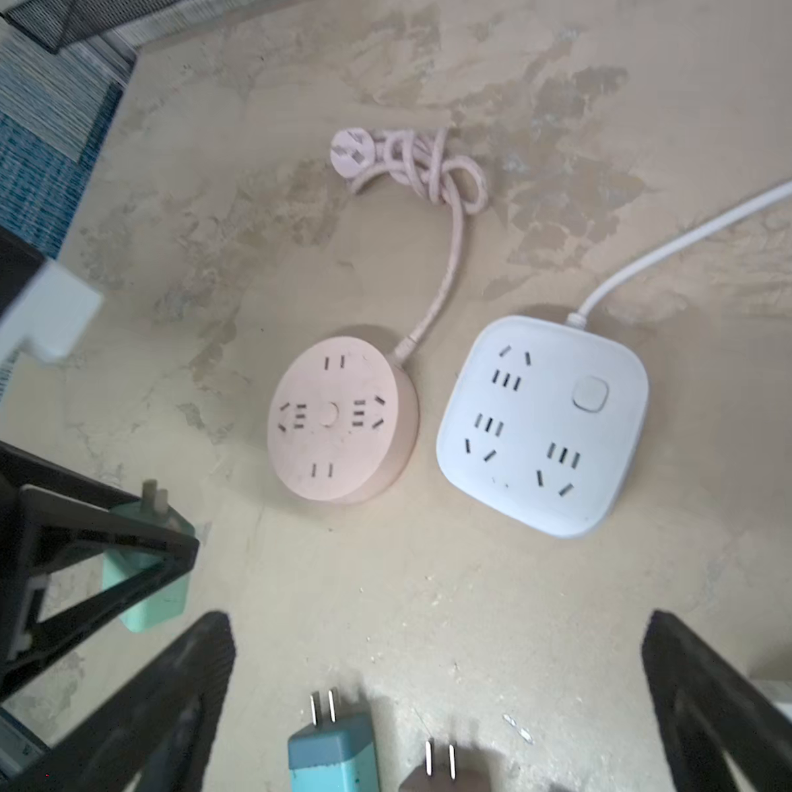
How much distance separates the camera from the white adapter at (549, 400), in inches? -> I'd say 9.1 in.
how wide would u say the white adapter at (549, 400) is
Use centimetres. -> 9.6 cm or so.
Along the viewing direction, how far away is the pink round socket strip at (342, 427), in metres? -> Roughly 0.276 m.
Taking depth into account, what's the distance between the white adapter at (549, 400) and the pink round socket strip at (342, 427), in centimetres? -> ~12.6 cm
